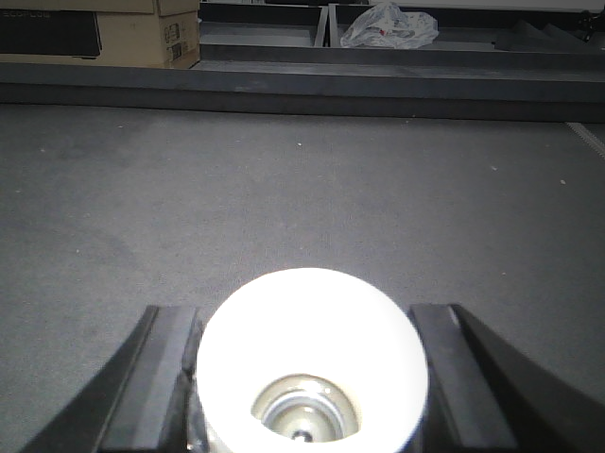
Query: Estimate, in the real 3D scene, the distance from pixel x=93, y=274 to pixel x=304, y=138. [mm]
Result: 417
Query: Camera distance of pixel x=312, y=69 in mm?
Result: 1040
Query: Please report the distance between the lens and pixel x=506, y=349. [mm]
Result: 89
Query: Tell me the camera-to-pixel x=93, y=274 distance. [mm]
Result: 520
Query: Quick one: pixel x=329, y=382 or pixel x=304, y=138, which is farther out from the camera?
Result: pixel x=304, y=138
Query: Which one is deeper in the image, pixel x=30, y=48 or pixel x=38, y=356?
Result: pixel x=30, y=48
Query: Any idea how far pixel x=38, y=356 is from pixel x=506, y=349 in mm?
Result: 453
